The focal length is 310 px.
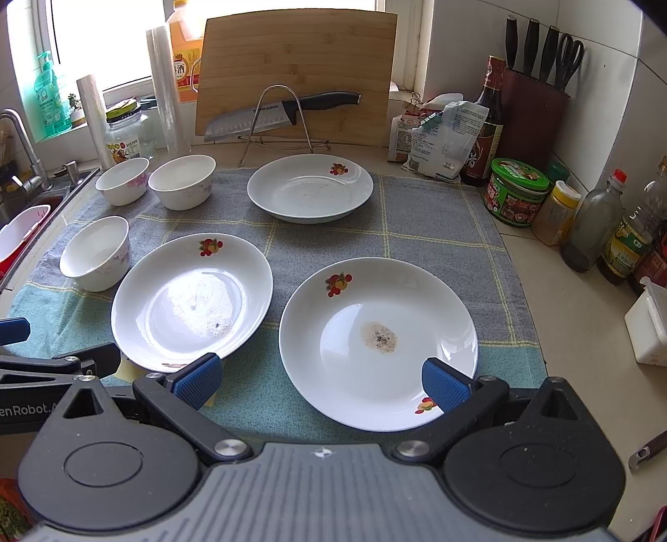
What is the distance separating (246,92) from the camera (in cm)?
46.6

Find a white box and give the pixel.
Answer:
(650, 321)

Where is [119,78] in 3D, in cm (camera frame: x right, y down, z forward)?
(-57.2, -58.6, 59.0)

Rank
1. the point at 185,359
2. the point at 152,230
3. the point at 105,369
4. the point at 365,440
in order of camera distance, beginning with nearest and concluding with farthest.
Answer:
the point at 105,369 → the point at 365,440 → the point at 185,359 → the point at 152,230

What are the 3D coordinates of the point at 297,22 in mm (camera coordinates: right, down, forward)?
(-42, -451, 390)

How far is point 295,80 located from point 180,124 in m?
0.248

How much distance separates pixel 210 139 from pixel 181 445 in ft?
1.928

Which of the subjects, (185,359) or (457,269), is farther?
(457,269)

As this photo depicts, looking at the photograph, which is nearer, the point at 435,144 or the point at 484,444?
the point at 484,444

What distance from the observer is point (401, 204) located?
451 mm

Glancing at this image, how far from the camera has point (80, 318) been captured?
302 mm

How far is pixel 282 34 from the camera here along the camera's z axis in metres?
0.405

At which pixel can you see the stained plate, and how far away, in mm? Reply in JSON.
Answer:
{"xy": [377, 342], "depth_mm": 294}

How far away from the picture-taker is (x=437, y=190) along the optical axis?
481 mm

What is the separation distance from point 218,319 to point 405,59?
62.7 centimetres

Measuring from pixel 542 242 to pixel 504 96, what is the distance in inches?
10.08

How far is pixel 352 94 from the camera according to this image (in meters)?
0.423

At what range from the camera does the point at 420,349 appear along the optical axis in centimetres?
28.7

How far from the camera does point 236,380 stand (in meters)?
0.270
